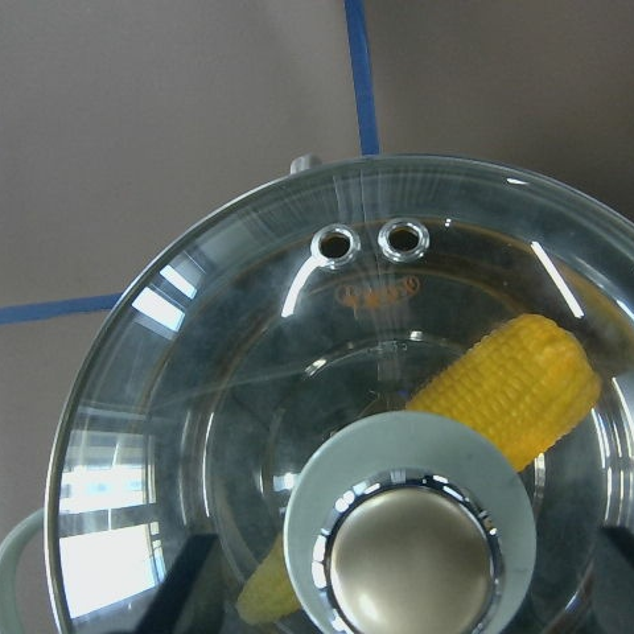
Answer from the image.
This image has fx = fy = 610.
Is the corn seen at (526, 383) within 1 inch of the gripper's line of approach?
nope
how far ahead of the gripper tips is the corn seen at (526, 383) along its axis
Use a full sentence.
The remaining forward travel before the fingers are even with the corn seen at (526, 383) is 3.3 inches.
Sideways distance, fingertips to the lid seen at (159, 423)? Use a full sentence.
The sideways correction needed to align the end effector with the lid seen at (159, 423) is 3.5 inches left.
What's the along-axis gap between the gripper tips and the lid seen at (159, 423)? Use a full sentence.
Along the tool axis, the lid seen at (159, 423) sits beyond the tool tip by 3.2 inches.
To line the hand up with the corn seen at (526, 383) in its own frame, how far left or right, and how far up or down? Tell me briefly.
Go 2.1 inches right and 1.0 inches up.
